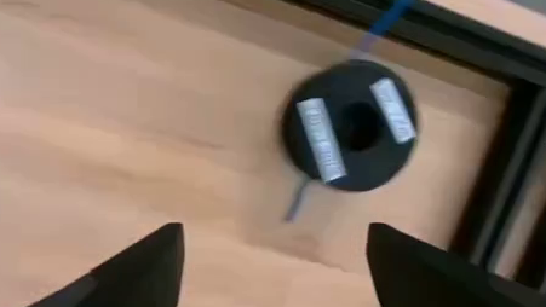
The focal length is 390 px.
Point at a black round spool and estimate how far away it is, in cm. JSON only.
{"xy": [354, 128], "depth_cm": 20.1}
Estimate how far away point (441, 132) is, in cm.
23.8
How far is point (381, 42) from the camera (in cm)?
22.4
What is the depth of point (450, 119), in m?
0.237
